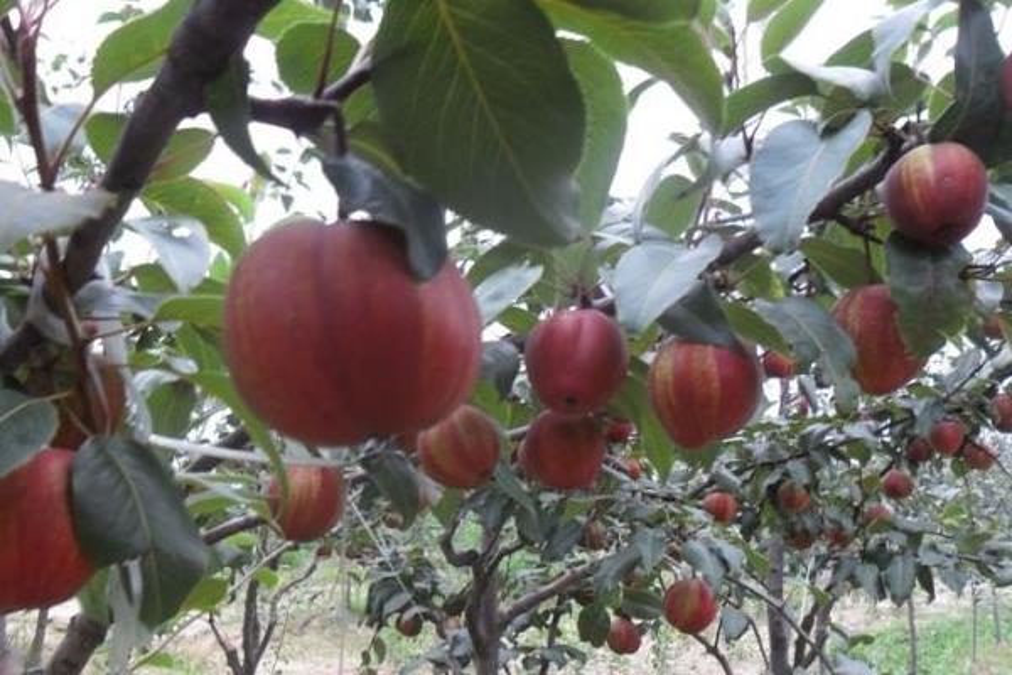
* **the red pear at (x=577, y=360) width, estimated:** 5.6 centimetres
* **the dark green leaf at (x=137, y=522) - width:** 4.5 centimetres
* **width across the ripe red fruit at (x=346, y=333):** 7.8 centimetres
